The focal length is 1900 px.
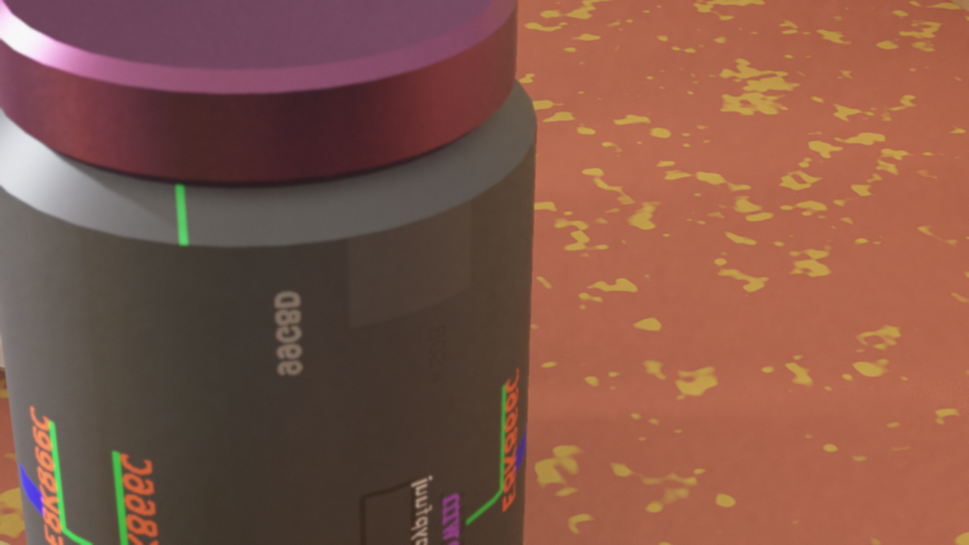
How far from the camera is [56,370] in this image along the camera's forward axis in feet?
0.78

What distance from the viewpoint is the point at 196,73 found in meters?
0.21

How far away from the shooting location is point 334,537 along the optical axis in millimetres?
243

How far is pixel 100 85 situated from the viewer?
0.22 metres

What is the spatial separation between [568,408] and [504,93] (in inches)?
7.03

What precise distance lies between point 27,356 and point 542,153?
0.29 meters

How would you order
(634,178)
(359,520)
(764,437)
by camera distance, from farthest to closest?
(634,178) → (764,437) → (359,520)

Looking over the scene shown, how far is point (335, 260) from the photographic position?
22.3 centimetres

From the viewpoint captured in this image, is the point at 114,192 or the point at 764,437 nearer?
the point at 114,192

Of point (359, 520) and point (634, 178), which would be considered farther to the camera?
point (634, 178)

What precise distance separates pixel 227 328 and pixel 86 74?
0.111 ft

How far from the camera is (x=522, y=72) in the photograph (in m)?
0.57

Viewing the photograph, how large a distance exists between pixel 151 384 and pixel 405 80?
0.160 ft

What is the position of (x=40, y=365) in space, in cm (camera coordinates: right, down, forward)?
(-5.6, 1.2, 24.1)

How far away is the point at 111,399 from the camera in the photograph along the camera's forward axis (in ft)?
0.77

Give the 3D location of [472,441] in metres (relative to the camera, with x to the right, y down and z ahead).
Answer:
(-0.002, 0.022, 0.250)

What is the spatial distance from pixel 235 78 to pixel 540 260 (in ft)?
0.84

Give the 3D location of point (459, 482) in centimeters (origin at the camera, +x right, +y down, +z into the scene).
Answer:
(-0.3, 2.8, 25.1)

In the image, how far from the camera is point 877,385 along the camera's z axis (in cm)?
42.0

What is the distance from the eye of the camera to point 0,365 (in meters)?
0.41

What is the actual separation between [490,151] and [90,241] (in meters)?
0.05

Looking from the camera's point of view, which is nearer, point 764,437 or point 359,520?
point 359,520

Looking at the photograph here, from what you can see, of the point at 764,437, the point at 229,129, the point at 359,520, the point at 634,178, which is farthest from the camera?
the point at 634,178
